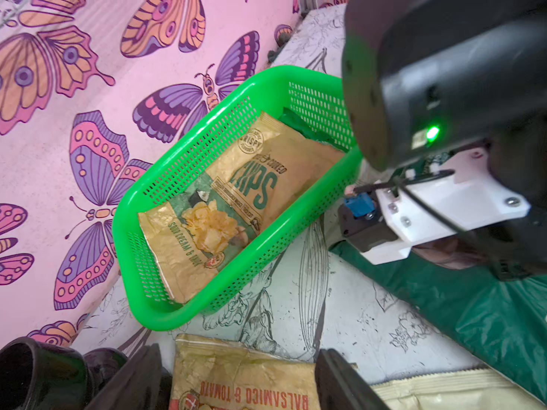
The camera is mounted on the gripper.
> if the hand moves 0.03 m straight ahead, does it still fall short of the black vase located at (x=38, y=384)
yes
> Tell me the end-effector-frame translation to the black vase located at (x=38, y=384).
left: 0.155 m / down: 0.105 m / forward: 0.056 m
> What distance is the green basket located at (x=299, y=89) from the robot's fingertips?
approximately 0.373 m
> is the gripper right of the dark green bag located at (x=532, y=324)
no
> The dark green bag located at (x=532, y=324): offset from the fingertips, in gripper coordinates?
right: 0.225 m / down: 0.067 m / forward: 0.075 m
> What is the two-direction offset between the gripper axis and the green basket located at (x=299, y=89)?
right: 0.089 m / up: 0.081 m
